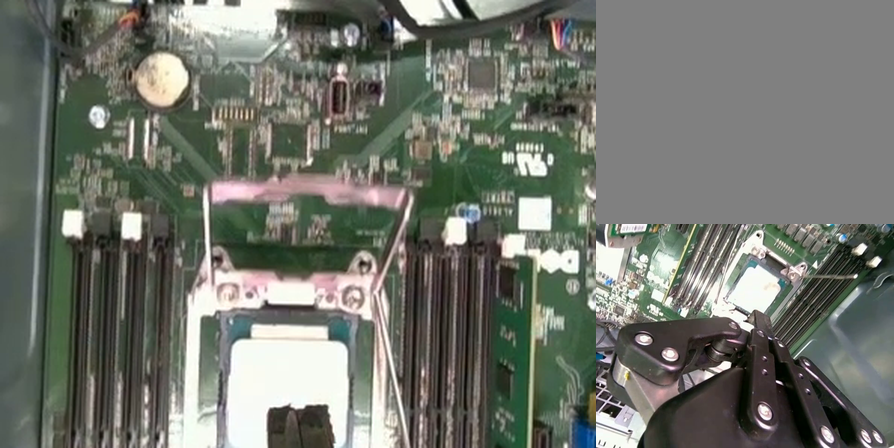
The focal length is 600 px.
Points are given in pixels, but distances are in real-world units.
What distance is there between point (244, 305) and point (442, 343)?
7.6 centimetres

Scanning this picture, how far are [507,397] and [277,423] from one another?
0.105 metres

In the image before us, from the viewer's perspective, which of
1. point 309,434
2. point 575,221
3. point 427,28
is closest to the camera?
point 309,434

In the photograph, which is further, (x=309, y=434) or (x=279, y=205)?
(x=279, y=205)

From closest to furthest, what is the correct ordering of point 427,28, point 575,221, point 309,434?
point 309,434 → point 427,28 → point 575,221

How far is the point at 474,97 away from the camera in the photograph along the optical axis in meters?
0.233

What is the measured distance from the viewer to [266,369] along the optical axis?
220mm

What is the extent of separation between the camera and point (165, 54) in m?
0.215

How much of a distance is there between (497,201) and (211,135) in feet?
0.370

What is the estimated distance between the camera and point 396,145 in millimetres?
231

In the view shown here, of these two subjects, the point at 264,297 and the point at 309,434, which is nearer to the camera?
the point at 309,434

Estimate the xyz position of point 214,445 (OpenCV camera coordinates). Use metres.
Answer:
(-0.031, 0.082, 0.225)

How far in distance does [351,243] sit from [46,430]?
133mm

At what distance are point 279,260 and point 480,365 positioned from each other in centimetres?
8.5

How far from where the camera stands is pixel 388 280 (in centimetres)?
23.1

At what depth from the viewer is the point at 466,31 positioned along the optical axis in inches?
8.75

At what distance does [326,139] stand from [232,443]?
11.6 cm

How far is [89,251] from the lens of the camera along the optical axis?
8.50 inches

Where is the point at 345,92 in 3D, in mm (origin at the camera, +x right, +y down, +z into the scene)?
(17, -47, 215)

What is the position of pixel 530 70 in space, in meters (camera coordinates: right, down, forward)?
(0.091, -0.060, 0.235)

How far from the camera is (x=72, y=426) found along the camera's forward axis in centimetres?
22.0

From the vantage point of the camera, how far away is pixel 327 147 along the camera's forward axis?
0.748ft

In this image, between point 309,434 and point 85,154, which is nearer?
point 309,434
